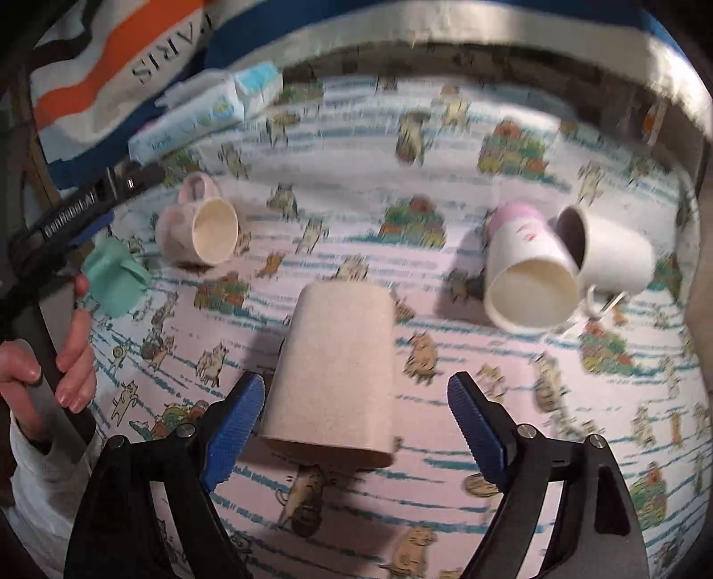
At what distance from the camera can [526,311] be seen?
19.7 cm

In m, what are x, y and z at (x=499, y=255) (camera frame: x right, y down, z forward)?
(0.107, -0.034, 0.183)

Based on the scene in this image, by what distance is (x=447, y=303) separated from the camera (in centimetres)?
23.3

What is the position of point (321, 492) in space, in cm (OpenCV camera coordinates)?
(-2.2, 12.2, 14.2)

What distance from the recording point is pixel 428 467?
14.6cm

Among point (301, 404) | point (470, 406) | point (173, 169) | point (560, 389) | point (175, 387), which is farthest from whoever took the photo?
point (173, 169)

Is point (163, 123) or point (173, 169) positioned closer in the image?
point (163, 123)

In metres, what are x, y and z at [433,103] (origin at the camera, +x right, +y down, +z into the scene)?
(0.068, -0.173, 0.189)

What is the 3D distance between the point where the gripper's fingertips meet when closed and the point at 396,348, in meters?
0.086

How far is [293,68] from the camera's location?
28.1 cm

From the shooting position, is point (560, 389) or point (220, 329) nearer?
point (560, 389)

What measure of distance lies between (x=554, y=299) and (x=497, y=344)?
0.198 feet

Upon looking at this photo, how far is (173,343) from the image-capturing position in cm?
23.9

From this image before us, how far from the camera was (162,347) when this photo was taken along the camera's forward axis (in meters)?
0.236

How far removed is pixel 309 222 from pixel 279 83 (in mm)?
201

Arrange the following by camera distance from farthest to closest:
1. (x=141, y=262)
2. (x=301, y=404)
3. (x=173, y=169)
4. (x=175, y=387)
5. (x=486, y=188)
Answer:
(x=141, y=262), (x=173, y=169), (x=486, y=188), (x=175, y=387), (x=301, y=404)

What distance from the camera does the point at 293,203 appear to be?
303 mm

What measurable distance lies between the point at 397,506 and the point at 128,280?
40.0cm

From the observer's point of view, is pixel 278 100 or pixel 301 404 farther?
pixel 278 100

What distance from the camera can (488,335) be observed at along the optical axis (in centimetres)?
20.5

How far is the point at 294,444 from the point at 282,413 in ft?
0.051

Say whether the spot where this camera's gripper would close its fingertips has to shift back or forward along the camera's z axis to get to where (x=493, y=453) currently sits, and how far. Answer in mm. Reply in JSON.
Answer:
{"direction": "back", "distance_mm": 65}

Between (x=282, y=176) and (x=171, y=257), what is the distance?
178 mm

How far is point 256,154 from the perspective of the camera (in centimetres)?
25.3

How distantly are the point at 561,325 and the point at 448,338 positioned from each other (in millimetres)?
100

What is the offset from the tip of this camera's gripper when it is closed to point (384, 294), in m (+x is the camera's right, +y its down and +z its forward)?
(0.017, -0.040, 0.041)

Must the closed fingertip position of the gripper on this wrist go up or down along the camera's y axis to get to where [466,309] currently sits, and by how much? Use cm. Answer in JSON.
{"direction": "up", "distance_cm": 2.8}
